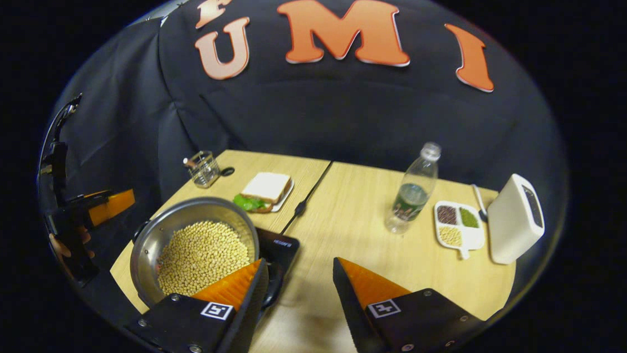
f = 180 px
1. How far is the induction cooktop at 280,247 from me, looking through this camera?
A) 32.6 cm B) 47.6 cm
A)
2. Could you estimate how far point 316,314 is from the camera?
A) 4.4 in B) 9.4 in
B)
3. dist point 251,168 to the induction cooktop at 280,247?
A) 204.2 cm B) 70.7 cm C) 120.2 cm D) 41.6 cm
D)
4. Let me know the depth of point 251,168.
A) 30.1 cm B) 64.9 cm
B)
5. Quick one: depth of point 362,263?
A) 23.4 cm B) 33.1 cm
B)
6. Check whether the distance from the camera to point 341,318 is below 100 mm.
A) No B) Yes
A)
